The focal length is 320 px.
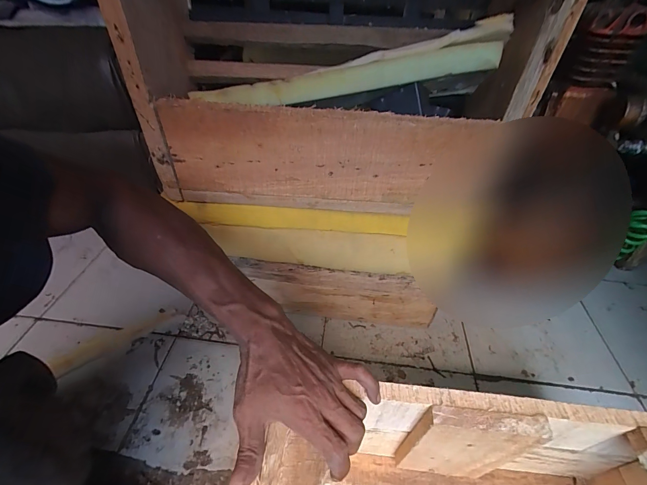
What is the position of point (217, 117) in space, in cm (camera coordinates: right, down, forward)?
(-13.2, -15.6, 39.5)

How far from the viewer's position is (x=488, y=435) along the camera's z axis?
32.7cm

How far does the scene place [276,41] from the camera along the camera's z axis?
45.2 centimetres

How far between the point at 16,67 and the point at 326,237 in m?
0.646

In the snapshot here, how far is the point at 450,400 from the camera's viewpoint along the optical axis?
0.336m

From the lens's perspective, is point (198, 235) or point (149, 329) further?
point (149, 329)

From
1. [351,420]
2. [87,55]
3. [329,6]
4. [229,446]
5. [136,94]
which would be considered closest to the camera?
[351,420]

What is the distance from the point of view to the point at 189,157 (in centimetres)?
44.4

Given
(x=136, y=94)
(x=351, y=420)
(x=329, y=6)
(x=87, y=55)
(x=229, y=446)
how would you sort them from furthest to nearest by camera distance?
(x=87, y=55)
(x=229, y=446)
(x=329, y=6)
(x=136, y=94)
(x=351, y=420)

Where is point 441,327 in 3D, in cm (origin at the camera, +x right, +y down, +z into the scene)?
(25.2, 18.2, 68.4)

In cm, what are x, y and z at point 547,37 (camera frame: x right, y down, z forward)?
(24.8, -22.7, 35.2)

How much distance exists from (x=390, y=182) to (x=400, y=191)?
0.94 inches

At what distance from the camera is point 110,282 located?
2.319 ft

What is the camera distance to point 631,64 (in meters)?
0.512

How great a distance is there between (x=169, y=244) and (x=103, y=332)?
433 millimetres

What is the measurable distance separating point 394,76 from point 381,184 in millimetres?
140

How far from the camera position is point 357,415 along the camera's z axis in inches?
12.28

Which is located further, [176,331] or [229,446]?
[176,331]

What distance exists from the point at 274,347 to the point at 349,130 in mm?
277

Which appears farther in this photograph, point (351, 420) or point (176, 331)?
point (176, 331)

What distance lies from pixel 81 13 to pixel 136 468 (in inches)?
33.12

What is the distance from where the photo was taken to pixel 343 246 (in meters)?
0.528

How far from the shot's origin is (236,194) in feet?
1.593
